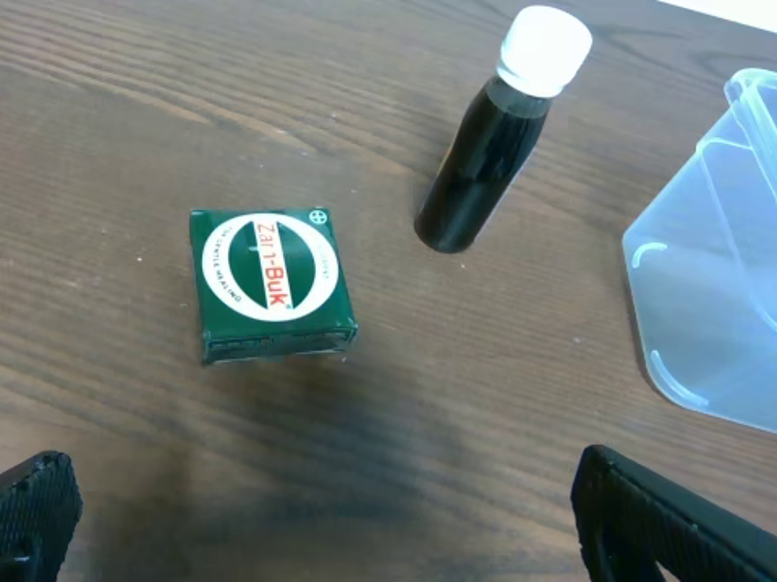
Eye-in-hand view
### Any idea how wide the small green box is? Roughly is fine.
2 inches

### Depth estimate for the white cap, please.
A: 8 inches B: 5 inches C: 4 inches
A

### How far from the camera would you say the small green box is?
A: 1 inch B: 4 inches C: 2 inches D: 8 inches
D

